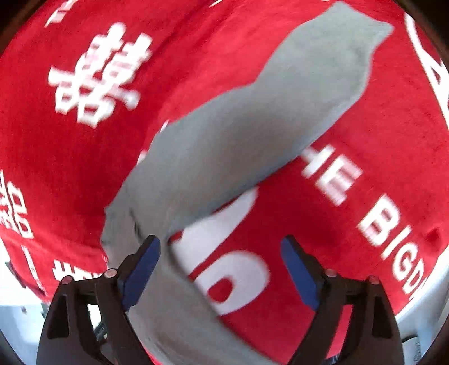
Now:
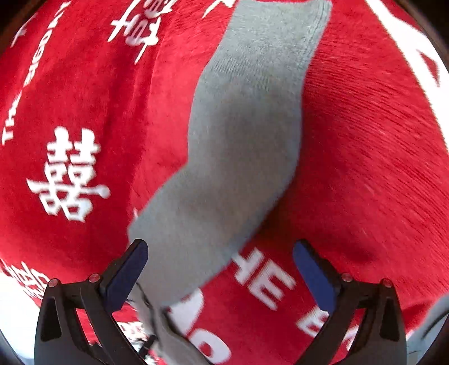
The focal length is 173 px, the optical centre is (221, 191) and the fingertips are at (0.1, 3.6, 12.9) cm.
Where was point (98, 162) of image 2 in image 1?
[141, 69]
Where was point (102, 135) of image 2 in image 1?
[159, 45]
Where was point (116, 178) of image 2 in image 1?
[152, 89]
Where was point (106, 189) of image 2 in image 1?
[136, 98]
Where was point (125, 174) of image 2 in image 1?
[164, 89]
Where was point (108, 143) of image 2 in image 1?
[160, 54]
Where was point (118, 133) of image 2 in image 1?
[176, 49]
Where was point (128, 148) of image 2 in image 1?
[180, 65]
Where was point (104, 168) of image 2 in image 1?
[145, 76]
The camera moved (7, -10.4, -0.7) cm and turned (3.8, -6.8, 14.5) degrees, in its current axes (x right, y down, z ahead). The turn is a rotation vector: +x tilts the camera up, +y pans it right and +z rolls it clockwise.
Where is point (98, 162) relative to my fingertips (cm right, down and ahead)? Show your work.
Same point in image 1: (141, 69)
Lens distortion: too large to triangulate
Estimated depth ~ 25.0 cm
Right of the camera ~ -22.1 cm
Down from the camera ~ -5.1 cm
Offset = (right, down, depth) - fingertips = (-22.1, -5.1, 25.0) - (0.1, 3.6, 12.9) = (-22.2, -8.7, 12.1) cm
Is that point where the fingertips would close? no
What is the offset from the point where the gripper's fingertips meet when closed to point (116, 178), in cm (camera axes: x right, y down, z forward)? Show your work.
Same point in image 1: (152, 89)
Lens distortion: too large to triangulate
Estimated depth ~ 28.0 cm
Right of the camera ~ -19.7 cm
Down from the camera ~ -2.4 cm
Offset = (right, down, depth) - fingertips = (-19.7, -2.4, 28.0) - (0.1, 3.6, 12.9) = (-19.8, -6.0, 15.1) cm
Is that point where the fingertips would close? no
